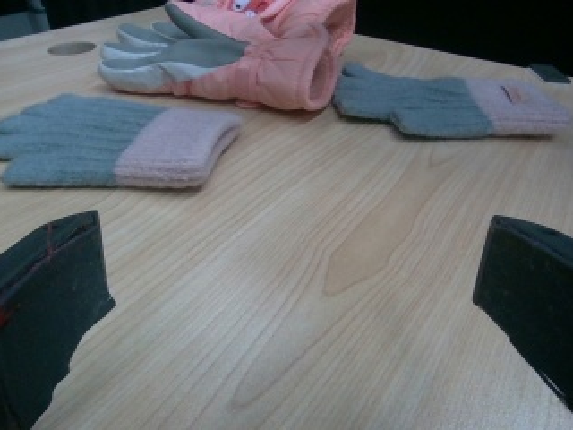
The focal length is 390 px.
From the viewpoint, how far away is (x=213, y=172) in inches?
9.04

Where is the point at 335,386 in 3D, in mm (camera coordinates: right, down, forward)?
(16, 58, 133)

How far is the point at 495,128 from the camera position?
27.5cm

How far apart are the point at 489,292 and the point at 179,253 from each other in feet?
0.420

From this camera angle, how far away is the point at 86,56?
0.384 m

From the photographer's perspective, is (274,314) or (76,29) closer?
(274,314)

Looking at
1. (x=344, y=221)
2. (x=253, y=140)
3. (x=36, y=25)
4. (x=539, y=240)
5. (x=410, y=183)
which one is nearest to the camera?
(x=539, y=240)

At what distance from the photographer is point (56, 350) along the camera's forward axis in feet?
0.226

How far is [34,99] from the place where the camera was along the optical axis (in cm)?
29.8

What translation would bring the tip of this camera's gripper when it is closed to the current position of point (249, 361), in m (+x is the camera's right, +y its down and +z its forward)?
(-0.013, 0.044, 0.024)

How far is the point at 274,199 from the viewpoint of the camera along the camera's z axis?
0.212 meters

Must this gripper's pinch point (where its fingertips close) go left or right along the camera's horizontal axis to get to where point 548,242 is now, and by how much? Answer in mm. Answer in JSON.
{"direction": "right", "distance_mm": 49}

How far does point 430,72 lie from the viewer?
0.382 metres

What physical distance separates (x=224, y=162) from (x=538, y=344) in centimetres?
19.2

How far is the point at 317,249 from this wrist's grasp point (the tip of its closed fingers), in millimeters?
72

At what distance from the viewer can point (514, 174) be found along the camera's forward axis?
24.6cm

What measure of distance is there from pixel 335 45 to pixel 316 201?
24.1 centimetres

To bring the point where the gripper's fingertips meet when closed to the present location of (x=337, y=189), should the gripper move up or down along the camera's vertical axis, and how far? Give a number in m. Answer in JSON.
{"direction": "up", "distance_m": 0.022}

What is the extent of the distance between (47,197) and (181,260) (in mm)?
92

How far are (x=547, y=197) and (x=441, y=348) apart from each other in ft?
0.435

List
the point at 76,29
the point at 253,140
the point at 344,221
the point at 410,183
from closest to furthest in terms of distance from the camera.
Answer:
the point at 344,221
the point at 410,183
the point at 253,140
the point at 76,29

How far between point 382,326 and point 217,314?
6.4cm

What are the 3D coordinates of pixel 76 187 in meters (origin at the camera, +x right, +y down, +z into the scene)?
(-0.119, -0.016, 0.210)

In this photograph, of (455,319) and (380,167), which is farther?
(380,167)

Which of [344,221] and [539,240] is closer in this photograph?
[539,240]

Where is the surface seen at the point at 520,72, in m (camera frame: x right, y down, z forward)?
(0.220, -0.135, 0.385)

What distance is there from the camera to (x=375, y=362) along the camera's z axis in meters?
0.141
